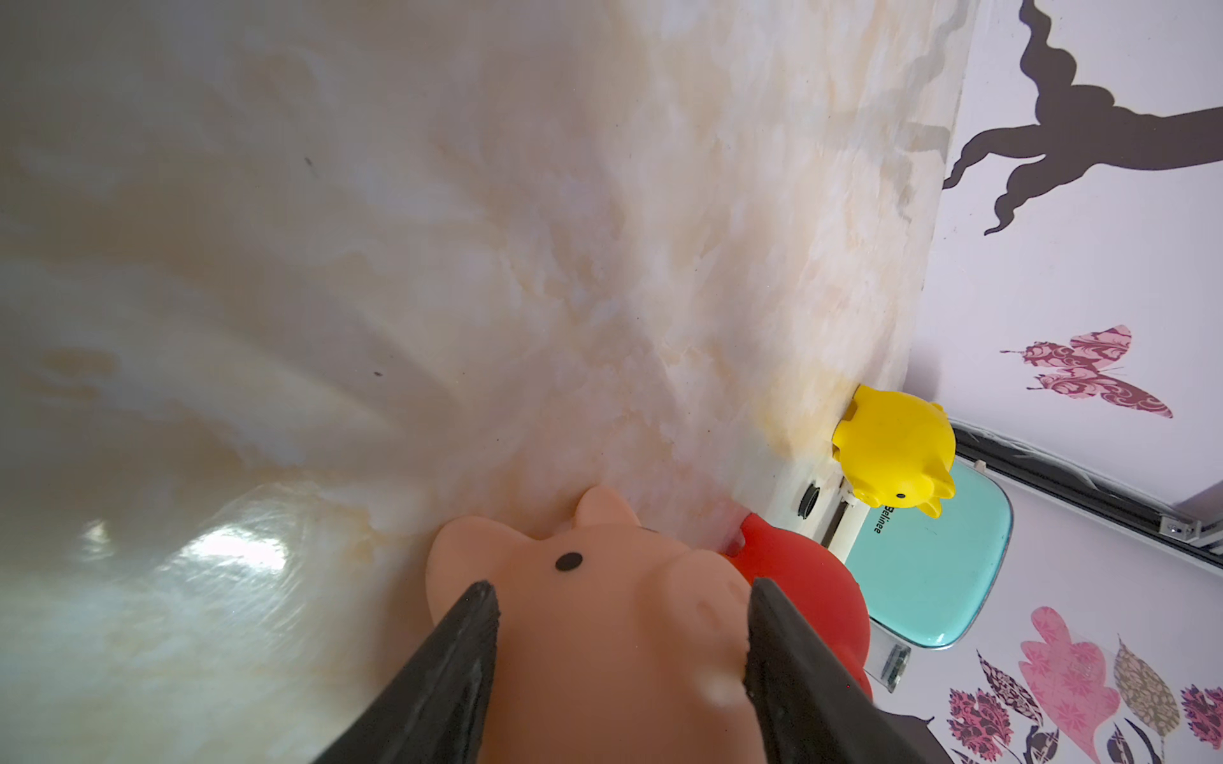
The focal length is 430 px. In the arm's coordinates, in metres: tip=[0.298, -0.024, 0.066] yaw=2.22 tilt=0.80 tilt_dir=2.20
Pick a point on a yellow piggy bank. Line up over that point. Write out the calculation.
Yellow piggy bank: at (894, 438)
Going straight down, the gripper lands at: (484, 482)
Gap right in the picture ≈ 0.398 m
Gap up in the picture ≈ -0.172 m (measured parallel to the ground, though from here the point appears above the landing spot)
Picture right, in the arm's axes = (cos(yaw), sin(yaw)) = (cos(2.22), sin(2.22)) = (-0.605, 0.797)
Picture up, in the arm's axes = (-sin(yaw), cos(yaw)) = (-0.797, -0.605)
Move = gap right · picture right + gap up · picture up = 0.398 · (-0.605, 0.797) + (-0.172) · (-0.797, -0.605) = (-0.104, 0.421) m
New position = tip + move = (0.298, -0.024) + (-0.104, 0.421) = (0.194, 0.397) m
Distance to move = √((-0.104)² + 0.421²) = 0.434 m
Lined up before the move (within 0.02 m)? 0.434 ≥ 0.02, so no
